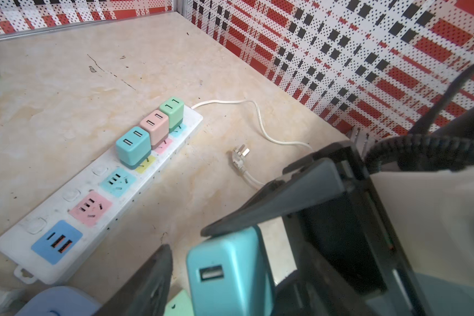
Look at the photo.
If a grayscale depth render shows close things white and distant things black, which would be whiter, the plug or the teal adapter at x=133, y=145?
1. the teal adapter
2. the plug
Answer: 2
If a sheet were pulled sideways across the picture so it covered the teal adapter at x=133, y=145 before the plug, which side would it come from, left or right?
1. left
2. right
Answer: 1
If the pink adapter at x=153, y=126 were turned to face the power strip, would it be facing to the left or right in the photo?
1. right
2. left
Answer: 2
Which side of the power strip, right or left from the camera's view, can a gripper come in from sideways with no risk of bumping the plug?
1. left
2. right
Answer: 1
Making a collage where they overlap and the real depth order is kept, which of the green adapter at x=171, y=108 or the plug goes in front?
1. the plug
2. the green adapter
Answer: 1
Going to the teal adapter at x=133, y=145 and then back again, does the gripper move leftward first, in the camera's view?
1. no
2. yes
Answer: 2
